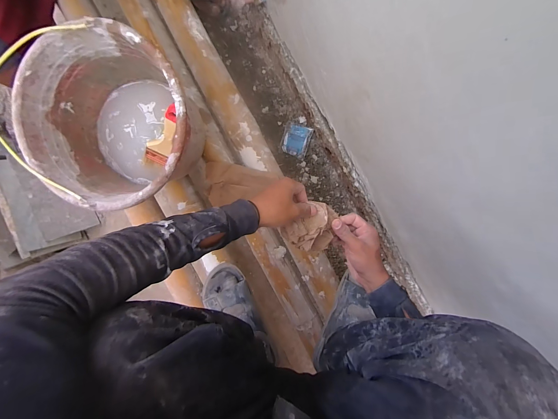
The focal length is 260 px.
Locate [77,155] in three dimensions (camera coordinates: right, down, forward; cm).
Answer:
(-37.6, -10.2, 49.2)

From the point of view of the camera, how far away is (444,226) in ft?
1.190

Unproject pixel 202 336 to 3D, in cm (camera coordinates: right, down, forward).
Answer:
(-7.5, 12.4, 25.9)

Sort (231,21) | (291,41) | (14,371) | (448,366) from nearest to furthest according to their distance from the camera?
(14,371), (448,366), (291,41), (231,21)

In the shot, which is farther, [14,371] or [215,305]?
[215,305]

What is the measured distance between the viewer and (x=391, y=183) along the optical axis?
473 mm

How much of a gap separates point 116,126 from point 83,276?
414mm

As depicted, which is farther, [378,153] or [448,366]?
[378,153]

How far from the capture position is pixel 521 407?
0.162 metres

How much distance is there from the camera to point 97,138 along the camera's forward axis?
1.770 ft

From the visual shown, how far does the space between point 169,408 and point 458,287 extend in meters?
0.444

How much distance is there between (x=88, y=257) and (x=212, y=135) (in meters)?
0.406

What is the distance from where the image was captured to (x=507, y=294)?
31.0cm

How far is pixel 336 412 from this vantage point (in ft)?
0.977

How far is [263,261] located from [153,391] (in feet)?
1.312

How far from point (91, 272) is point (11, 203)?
877 mm

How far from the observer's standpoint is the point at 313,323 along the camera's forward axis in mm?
607

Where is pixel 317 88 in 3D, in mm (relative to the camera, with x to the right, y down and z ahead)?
(88, -277, 604)

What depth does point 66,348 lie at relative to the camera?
17.9 centimetres

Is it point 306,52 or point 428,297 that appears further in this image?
point 428,297

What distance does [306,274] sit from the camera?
59.6 cm

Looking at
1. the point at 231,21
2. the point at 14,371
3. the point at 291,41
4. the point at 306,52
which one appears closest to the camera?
the point at 14,371

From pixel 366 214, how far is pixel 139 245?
0.622 metres
